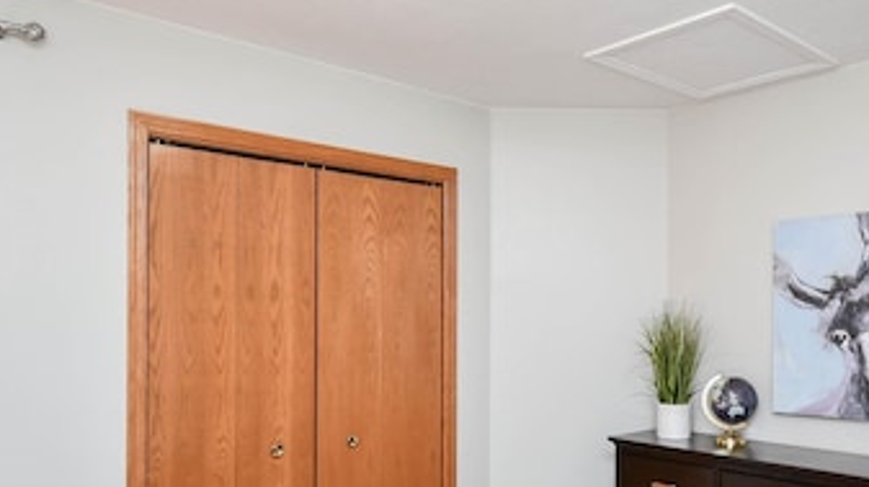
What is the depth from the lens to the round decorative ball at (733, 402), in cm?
339.6
